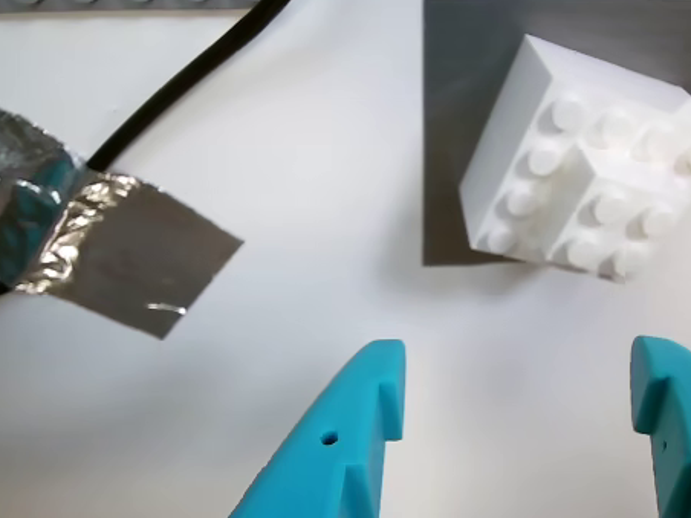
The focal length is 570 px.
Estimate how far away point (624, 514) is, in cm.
18.5
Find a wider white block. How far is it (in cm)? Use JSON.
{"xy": [590, 161], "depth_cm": 7.6}
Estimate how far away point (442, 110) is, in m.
0.096
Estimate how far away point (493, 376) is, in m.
0.138
